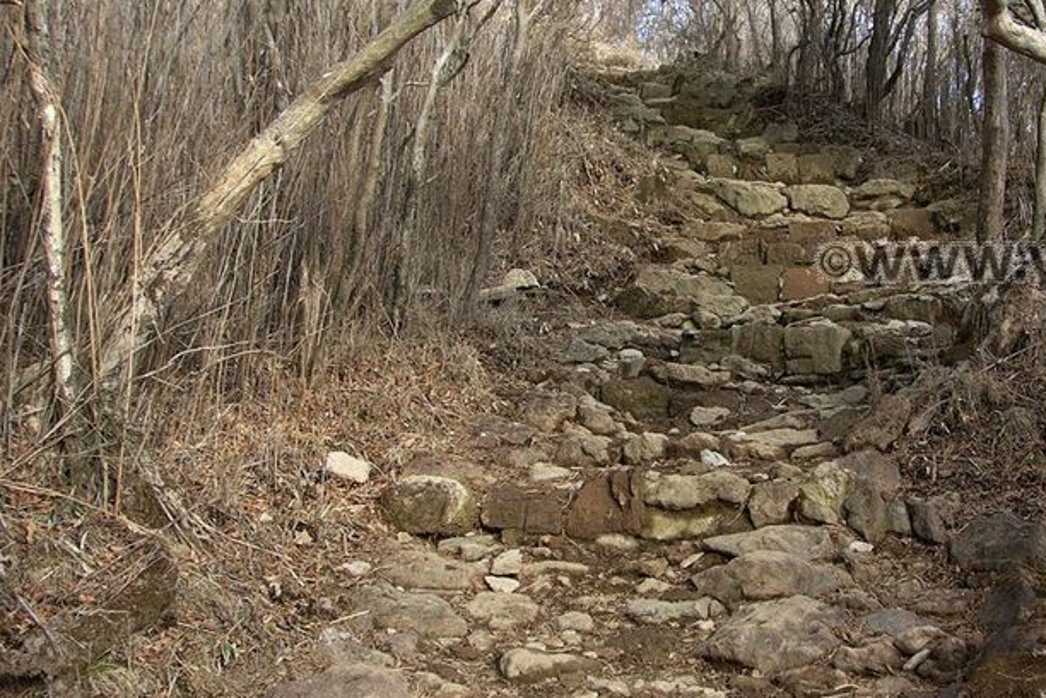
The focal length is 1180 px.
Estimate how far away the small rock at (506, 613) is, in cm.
341.0
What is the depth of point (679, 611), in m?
3.418
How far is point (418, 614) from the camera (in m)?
3.301
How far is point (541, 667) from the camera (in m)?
3.066
